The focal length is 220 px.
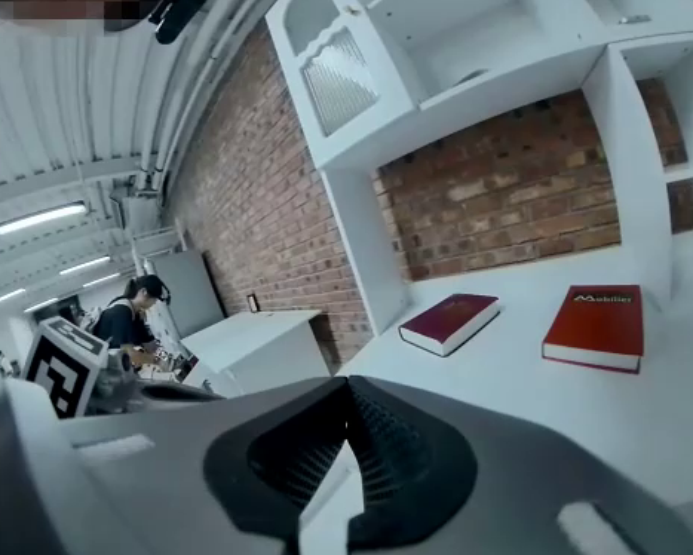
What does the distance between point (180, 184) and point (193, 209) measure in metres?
0.51

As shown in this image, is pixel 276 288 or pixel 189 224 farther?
pixel 189 224

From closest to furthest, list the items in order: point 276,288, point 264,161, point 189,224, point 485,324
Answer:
point 485,324
point 264,161
point 276,288
point 189,224

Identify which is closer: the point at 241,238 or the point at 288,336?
the point at 288,336

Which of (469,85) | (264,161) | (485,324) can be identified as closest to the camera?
(469,85)

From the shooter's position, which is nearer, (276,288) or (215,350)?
(215,350)

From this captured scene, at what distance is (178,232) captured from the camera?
8.315 ft

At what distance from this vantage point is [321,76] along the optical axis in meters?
0.46

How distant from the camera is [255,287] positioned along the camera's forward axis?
1640 mm

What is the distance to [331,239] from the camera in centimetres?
103.9

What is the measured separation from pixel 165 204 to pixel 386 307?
12.312 ft

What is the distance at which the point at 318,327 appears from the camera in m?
1.32

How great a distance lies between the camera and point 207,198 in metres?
1.74

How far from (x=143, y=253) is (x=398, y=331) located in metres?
3.25

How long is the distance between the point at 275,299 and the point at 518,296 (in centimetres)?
138.4

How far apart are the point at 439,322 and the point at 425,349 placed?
7.3cm

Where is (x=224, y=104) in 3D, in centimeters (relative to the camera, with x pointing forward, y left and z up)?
(122.5, 87.3, 122.0)

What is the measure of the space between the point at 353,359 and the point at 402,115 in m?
0.58

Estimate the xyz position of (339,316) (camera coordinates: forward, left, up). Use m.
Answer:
(1.182, 0.039, -0.210)

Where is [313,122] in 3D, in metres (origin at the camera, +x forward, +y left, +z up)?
(0.514, 0.087, 0.409)

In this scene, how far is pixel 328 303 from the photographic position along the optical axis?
47.13 inches

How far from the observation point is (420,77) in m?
0.51

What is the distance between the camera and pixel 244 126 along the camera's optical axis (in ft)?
3.81
